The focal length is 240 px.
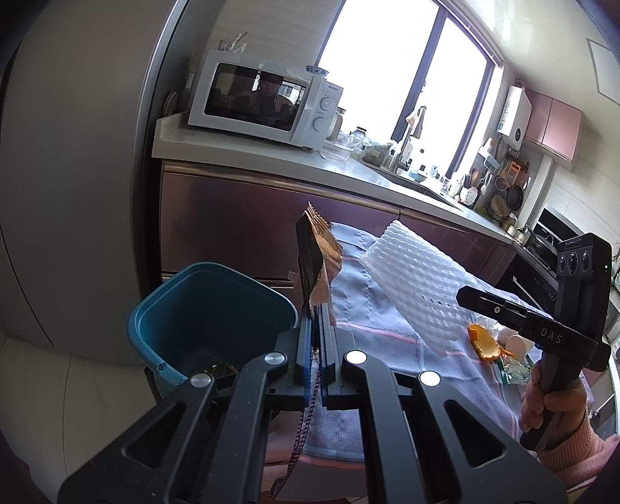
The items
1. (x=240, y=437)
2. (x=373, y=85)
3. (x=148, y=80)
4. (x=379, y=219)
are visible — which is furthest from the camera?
(x=373, y=85)

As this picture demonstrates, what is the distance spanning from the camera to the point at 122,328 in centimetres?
51.7

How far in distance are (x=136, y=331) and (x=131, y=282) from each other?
361 mm

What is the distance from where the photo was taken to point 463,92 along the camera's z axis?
4.246ft

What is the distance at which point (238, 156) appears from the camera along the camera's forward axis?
487 millimetres

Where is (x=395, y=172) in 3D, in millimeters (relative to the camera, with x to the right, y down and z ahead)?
(470, -442, 1258)

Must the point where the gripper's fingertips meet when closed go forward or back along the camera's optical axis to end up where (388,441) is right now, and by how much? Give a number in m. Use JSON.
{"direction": "back", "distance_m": 0.089}

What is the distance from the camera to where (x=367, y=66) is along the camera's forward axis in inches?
40.80

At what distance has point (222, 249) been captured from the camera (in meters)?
0.612

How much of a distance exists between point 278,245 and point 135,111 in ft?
1.643

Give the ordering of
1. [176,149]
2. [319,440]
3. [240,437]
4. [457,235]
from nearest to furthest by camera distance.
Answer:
[240,437] < [319,440] < [176,149] < [457,235]

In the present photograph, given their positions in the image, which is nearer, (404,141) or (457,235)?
(457,235)

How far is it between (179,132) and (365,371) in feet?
2.192

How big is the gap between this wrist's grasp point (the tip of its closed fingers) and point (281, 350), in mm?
42

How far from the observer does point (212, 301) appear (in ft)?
1.207

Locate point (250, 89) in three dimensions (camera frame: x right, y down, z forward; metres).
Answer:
(-0.186, -0.470, 0.562)

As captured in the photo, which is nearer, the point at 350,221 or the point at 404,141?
the point at 350,221

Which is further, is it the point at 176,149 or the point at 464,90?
the point at 464,90

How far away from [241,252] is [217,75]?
1.745 feet

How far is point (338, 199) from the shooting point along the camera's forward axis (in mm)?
646

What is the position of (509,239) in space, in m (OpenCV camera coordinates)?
(1.459, -0.077, 1.325)

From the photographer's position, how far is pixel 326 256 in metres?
0.131

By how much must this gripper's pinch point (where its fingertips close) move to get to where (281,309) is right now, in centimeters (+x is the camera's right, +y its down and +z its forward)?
(-4.9, 5.6, 21.9)

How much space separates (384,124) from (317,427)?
1526mm

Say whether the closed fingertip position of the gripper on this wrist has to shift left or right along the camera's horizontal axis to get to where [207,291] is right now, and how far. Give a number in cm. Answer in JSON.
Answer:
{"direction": "left", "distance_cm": 17.4}

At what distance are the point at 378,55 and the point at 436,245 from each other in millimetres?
1133

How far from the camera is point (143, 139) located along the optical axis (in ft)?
1.145
